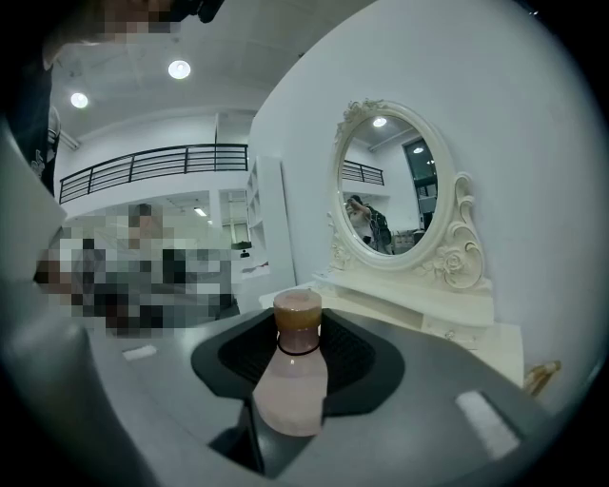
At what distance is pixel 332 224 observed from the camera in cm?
76.0

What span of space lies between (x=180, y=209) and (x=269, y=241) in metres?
3.757

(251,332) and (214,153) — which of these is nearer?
(251,332)

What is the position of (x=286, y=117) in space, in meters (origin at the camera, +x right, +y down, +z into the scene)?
(-0.158, -1.196, 1.138)

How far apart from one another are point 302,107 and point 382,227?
1089 millimetres

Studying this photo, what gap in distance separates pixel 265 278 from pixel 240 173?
292.6cm

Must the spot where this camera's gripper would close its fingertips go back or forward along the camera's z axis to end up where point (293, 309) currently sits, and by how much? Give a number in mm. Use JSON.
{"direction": "back", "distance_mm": 28}

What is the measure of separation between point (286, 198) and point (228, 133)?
3870 millimetres

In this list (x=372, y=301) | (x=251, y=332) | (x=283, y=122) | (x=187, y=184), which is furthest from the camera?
(x=187, y=184)

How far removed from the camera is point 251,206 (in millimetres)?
1735

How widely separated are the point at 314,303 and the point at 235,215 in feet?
14.028

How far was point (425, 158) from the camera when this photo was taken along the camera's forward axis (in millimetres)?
333

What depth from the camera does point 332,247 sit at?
0.775 m

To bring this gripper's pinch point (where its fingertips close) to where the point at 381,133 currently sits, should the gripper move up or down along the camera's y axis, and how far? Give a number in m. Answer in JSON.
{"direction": "up", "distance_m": 0.472}

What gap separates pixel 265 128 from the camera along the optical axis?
70.28 inches

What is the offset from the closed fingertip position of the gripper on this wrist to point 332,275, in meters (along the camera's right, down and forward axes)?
(0.150, 0.117, 0.579)

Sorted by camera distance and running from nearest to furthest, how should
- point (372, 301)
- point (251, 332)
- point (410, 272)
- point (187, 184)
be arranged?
point (251, 332) < point (410, 272) < point (372, 301) < point (187, 184)

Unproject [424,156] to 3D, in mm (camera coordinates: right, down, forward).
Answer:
(384, -266, 334)

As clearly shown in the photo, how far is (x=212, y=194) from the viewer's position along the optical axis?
9.278ft

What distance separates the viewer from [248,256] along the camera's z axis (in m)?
2.423

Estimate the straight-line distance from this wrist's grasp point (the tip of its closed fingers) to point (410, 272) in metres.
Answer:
0.487

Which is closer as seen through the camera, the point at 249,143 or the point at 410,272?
the point at 410,272

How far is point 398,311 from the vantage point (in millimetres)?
416

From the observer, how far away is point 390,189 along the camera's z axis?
1.577 ft

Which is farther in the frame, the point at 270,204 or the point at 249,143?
the point at 249,143

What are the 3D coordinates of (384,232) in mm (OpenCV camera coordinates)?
(326, -33, 529)

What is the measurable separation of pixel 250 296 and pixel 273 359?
1.268 m
